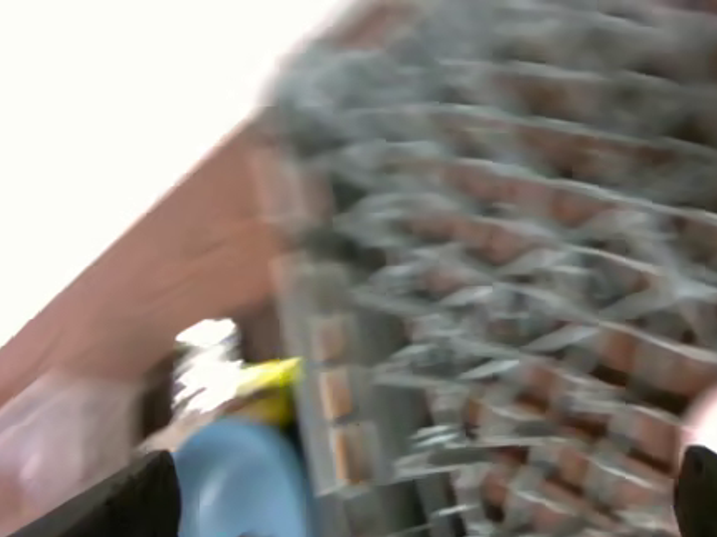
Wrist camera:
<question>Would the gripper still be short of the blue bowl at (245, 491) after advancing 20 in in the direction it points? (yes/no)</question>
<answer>no</answer>
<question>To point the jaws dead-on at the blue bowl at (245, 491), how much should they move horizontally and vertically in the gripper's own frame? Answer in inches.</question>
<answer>To center the blue bowl at (245, 491) on the tool axis, the gripper moves 6.7 in to the left and 11.3 in down.</answer>
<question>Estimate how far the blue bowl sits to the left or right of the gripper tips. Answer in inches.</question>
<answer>The left/right displacement of the blue bowl relative to the tool tip is 6.7 in to the left.</answer>
